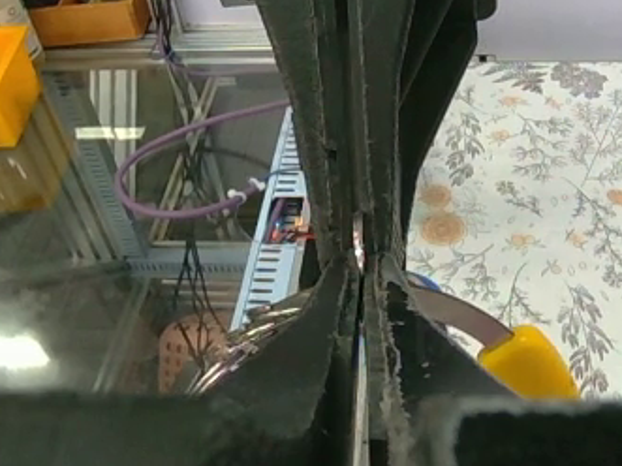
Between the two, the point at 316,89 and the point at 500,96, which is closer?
the point at 316,89

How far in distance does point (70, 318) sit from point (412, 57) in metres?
0.518

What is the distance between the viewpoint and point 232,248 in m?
0.652

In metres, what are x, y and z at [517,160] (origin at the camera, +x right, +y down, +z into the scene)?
(0.197, -0.069, 0.686)

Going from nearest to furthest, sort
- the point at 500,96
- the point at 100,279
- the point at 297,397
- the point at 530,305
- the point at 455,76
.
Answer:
the point at 297,397 < the point at 455,76 < the point at 530,305 < the point at 100,279 < the point at 500,96

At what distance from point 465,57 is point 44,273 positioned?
1.800 ft

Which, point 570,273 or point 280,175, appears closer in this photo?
point 570,273

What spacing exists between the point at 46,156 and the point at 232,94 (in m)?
0.201

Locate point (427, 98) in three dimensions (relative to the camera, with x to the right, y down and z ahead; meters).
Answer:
(0.029, -0.034, 0.182)

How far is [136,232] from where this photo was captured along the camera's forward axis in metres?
0.680

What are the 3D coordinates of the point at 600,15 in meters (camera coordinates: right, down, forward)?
(0.333, -0.250, 0.807)

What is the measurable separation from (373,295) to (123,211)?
61.1 cm

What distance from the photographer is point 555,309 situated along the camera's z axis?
56.9 cm

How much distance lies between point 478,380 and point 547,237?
1.851 ft

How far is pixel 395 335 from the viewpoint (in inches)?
3.87

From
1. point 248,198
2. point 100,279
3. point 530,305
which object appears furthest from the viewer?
point 248,198

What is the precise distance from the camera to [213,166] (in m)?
0.733

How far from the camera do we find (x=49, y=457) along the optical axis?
3.4 centimetres

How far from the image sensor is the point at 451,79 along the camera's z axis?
0.184m

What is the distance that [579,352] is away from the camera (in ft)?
1.773

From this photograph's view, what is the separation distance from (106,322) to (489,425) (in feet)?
1.998

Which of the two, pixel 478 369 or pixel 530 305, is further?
pixel 530 305

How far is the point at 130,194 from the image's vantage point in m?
0.713
